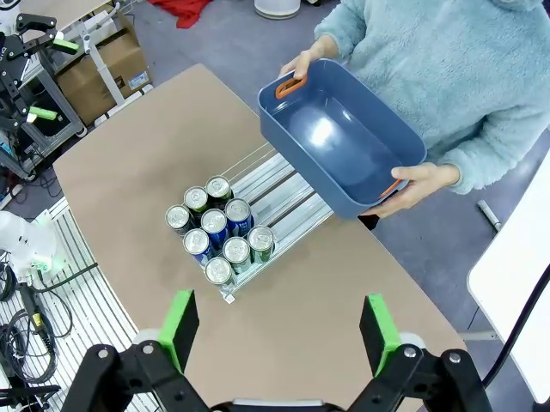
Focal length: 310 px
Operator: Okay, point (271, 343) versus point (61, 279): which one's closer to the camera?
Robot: Point (271, 343)
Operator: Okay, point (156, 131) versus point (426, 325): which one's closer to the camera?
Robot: Point (426, 325)
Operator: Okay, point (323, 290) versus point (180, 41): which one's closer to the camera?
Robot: Point (323, 290)
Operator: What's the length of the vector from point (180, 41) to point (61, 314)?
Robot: 2168 mm
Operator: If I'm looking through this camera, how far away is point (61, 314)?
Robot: 769 mm
